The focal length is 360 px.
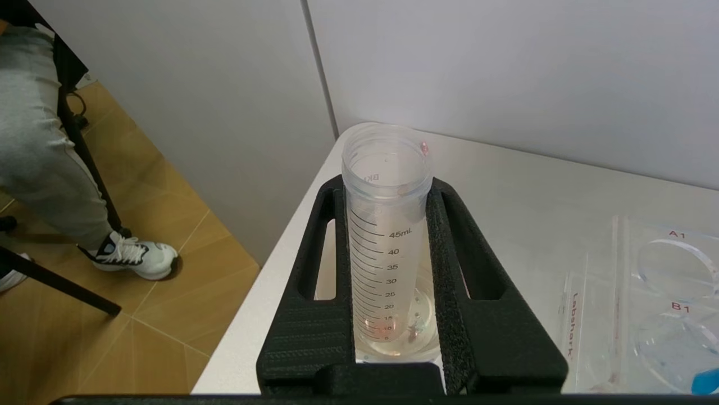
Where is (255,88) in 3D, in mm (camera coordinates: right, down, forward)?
(-116, -128, 417)

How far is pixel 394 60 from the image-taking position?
0.961ft

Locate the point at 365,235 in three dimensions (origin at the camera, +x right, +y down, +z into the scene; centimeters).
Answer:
(0.3, 1.2, 12.7)

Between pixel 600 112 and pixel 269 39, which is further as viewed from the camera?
pixel 269 39

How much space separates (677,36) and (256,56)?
333 mm

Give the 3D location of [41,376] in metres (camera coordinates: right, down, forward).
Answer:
(-0.944, 0.530, 1.079)

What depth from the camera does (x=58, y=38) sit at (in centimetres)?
106.7

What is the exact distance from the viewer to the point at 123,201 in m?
1.433

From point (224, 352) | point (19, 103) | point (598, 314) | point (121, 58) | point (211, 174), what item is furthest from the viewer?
point (19, 103)

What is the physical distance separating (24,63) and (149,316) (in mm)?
763

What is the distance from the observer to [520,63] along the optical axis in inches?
9.76

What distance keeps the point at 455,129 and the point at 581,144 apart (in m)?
0.098

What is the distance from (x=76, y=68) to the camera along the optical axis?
1.120m

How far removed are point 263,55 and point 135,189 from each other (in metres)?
1.355

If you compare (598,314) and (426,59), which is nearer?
(598,314)

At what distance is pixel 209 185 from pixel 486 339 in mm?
776

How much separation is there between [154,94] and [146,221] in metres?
0.980

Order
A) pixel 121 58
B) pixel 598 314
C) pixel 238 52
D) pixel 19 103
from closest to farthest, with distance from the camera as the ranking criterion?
pixel 598 314 < pixel 238 52 < pixel 121 58 < pixel 19 103

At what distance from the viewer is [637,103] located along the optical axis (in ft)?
0.775

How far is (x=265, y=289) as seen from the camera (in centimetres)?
27.1

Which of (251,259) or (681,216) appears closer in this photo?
(681,216)

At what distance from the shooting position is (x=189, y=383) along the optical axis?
3.262 ft

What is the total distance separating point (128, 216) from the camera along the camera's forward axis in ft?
4.536
